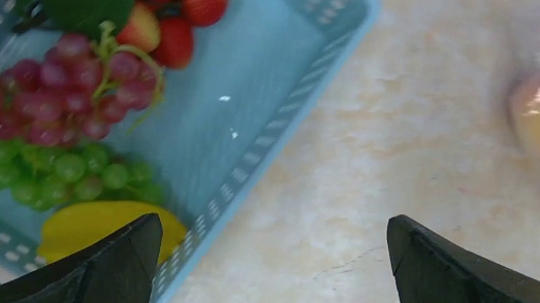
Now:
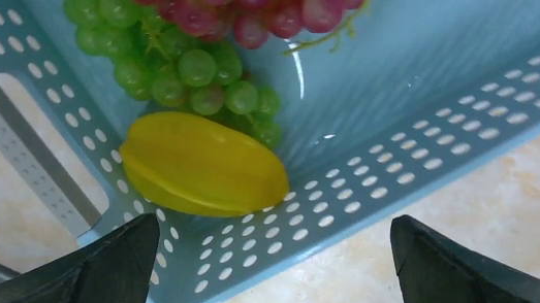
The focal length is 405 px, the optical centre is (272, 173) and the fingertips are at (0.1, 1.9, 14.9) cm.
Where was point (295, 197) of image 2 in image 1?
[190, 233]
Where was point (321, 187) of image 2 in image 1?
[205, 217]
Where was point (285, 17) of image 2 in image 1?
[110, 108]
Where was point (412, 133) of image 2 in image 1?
[256, 149]
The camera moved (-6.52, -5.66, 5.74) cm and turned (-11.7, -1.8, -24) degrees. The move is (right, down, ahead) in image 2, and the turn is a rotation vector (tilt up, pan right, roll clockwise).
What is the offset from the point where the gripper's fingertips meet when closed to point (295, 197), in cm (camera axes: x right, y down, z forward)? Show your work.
In image 1: (190, 233)
Lens distortion: small
Without the rotation = (190, 233) rotated by (11.7, 1.8, 24) degrees = (203, 117)
Disparity in x = 203 - 295 = -92 px
Pixels from centre = 203 - 272 = -69 px
Depth = (focal length * move right - pixels from centre * move ahead) / disparity = (405 * (-6.52) - (-69) * 5.74) / (-92) = (-2640.6 - (-396.06)) / (-92) = -2244.54 / (-92) = 24.4 cm
Right of the camera = (x - centre x) * depth / focal length = (295 - 272) * 24.4 / 405 = 1.4 cm
Down from the camera = (y - centre y) * depth / focal length = (197 - 173) * 24.4 / 405 = 1.4 cm
From the fingertips = (right, down, depth) - fingertips = (1.4, 1.4, 24.4) - (0.1, 1.9, 14.9) = (1.3, -0.5, 9.5) cm
Between the fingers? no
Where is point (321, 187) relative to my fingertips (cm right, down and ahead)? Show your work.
In image 1: (205, 217)
Lens distortion: small
Without the rotation = (205, 217) rotated by (11.7, 1.8, 24) degrees = (222, 108)
Disparity in x = 222 - 321 = -99 px
Pixels from centre = 222 - 272 = -50 px
Depth = (focal length * move right - pixels from centre * move ahead) / disparity = (405 * (-6.52) - (-50) * 5.74) / (-99) = (-2640.6 - (-287)) / (-99) = -2353.6 / (-99) = 23.8 cm
Right of the camera = (x - centre x) * depth / focal length = (321 - 272) * 23.8 / 405 = 2.9 cm
Down from the camera = (y - centre y) * depth / focal length = (187 - 173) * 23.8 / 405 = 0.8 cm
From the fingertips = (right, down, depth) - fingertips = (2.9, 0.8, 23.8) - (0.1, 1.9, 14.9) = (2.8, -1.1, 8.9) cm
Between the fingers? no
